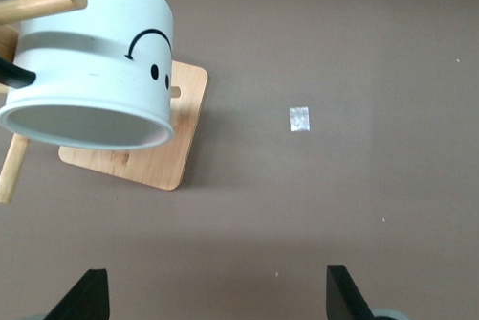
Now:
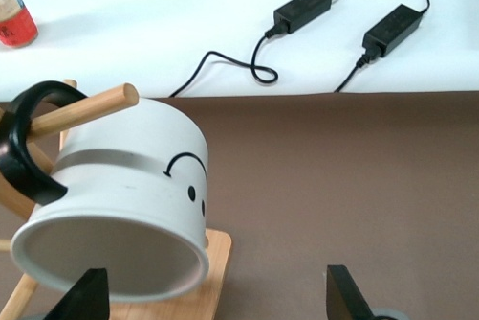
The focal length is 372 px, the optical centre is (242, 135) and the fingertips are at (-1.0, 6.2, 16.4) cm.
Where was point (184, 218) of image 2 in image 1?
[148, 99]
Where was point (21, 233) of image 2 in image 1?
[3, 112]
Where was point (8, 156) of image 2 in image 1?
out of view
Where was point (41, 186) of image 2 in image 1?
[8, 74]
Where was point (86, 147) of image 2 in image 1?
[45, 27]
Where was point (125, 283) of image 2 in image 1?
[104, 137]
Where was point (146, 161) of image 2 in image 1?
[107, 45]
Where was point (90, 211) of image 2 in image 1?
[61, 100]
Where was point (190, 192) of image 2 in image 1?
[153, 71]
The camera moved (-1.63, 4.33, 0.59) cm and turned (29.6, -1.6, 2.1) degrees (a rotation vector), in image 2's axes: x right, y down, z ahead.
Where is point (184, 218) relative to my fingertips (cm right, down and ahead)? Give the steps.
In image 1: (148, 99)
Lens distortion: small
Corrected for the turn = (148, 99) rotated by (-29.6, 1.6, -2.1) degrees = (154, 304)
Parallax in y = 304 − 218 = 86 px
Pixels from centre = 304 − 135 = 169 px
Depth = (focal length × move down − pixels from centre × move ahead) ÷ parallax = (372 × 4.33 − 169 × 0.59) ÷ 86 = (1610.76 − 99.71) ÷ 86 = 1511.05 ÷ 86 = 17.6 cm
Right of the camera = (x − centre x) × depth ÷ focal length = (184 − 242) × 17.6 ÷ 372 = -2.7 cm
Down from the camera = (y − centre y) × depth ÷ focal length = (218 − 135) × 17.6 ÷ 372 = 3.9 cm
Offset = (right, down, depth) − fingertips = (-2.7, 3.9, 17.6) − (-1.0, 6.2, 16.4) = (-1.7, -2.3, 1.2) cm
Would the fingertips close on that exact spot? no
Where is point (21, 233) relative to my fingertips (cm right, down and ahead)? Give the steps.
In image 1: (3, 112)
Lens distortion: small
Corrected for the turn = (3, 112) rotated by (-29.6, 1.6, -2.1) degrees = (-6, 326)
Parallax in y = 326 − 233 = 93 px
Pixels from centre = 326 − 135 = 191 px
Depth = (focal length × move down − pixels from centre × move ahead) ÷ parallax = (372 × 4.33 − 191 × 0.59) ÷ 93 = (1610.76 − 112.69) ÷ 93 = 1498.07 ÷ 93 = 16.1 cm
Right of the camera = (x − centre x) × depth ÷ focal length = (21 − 242) × 16.1 ÷ 372 = -9.6 cm
Down from the camera = (y − centre y) × depth ÷ focal length = (233 − 135) × 16.1 ÷ 372 = 4.2 cm
Offset = (right, down, depth) − fingertips = (-9.6, 4.2, 16.1) − (-1.0, 6.2, 16.4) = (-8.6, -2.0, -0.3) cm
Would the fingertips close on that exact spot? no
